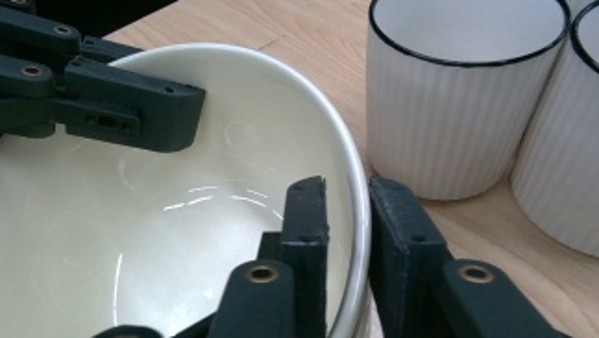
How far away does the top bowl located at x=106, y=241 sit from the point where this was shot?
A: 26.4 centimetres
B: 17.0 centimetres
B
How far away does the point at x=15, y=23 sit from the point where this was shot?
A: 8.4 centimetres
B: 5.1 centimetres
C: 13.8 centimetres
D: 3.1 centimetres
C
How far away does the point at x=121, y=237 sit from the point where this was shot?
A: 17.3 centimetres
B: 62.5 centimetres
C: 118.6 centimetres
D: 32.9 centimetres
A
How far away does the point at x=529, y=17 sit from the point where this was shot?
A: 29.6 centimetres
B: 19.1 centimetres
B
How far away does the point at x=538, y=239 sit from the point where this was shot?
A: 4.4 centimetres
B: 20.3 centimetres
C: 2.1 centimetres
D: 9.5 centimetres
B
How far away does the point at x=524, y=320 sit from the point where this was shot?
A: 5.5 centimetres
B: 3.2 centimetres
A
I'm wondering how far the point at x=524, y=320 is from the top bowl located at x=106, y=241.
A: 16.2 centimetres
B: 61.5 centimetres
C: 119.8 centimetres
D: 31.6 centimetres
A
Let me know the depth of the point at x=590, y=316.
A: 25.3 centimetres
B: 36.5 centimetres
C: 52.8 centimetres
D: 17.5 centimetres
D
